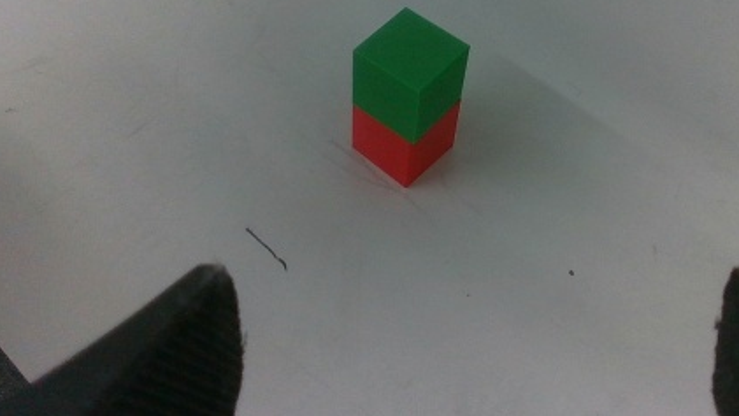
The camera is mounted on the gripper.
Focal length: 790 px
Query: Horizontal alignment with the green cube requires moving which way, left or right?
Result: left
